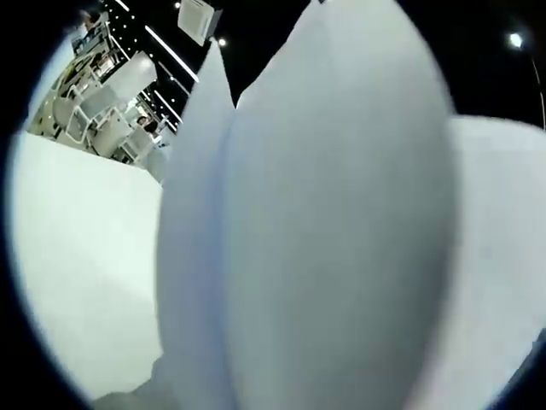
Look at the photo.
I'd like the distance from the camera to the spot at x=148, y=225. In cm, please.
28 cm
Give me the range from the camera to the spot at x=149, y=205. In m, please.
0.37 m
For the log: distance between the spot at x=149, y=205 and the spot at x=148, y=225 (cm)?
13 cm
